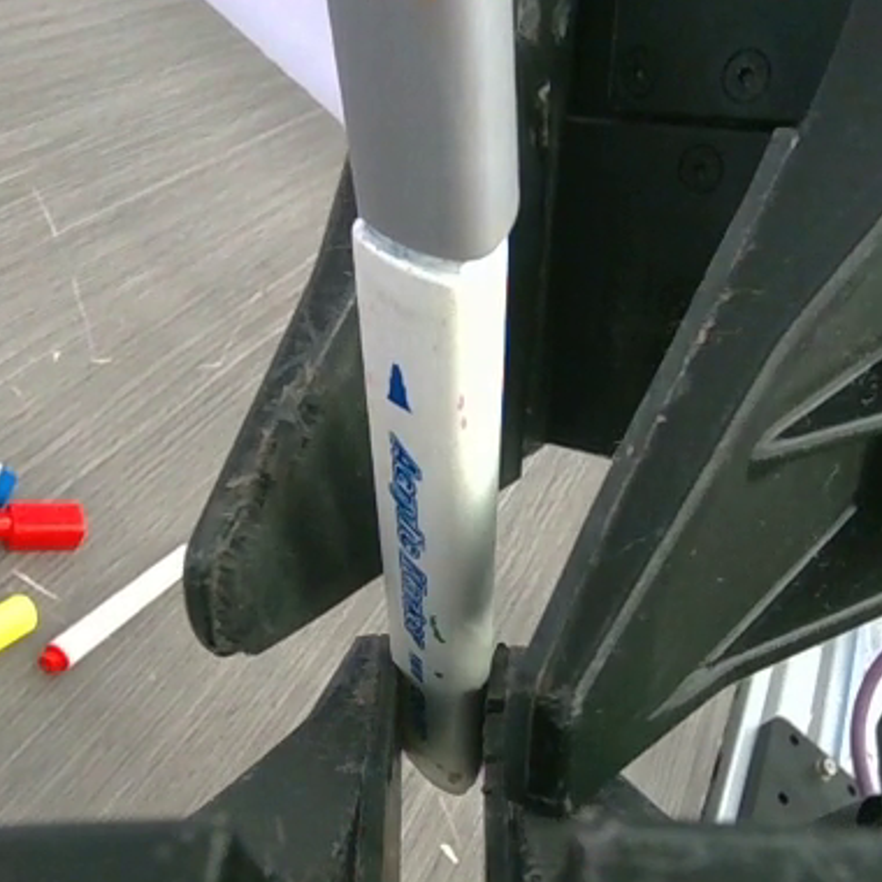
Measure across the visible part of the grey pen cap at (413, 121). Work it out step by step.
Physical size ≈ 1.2 cm
Edge pixels: (347, 123), (517, 118)
Size in pixels = √((517 − 347)² + (123 − 118)²) = 170 px
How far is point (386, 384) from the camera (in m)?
0.08
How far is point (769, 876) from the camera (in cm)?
3.3
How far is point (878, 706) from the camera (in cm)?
55.4
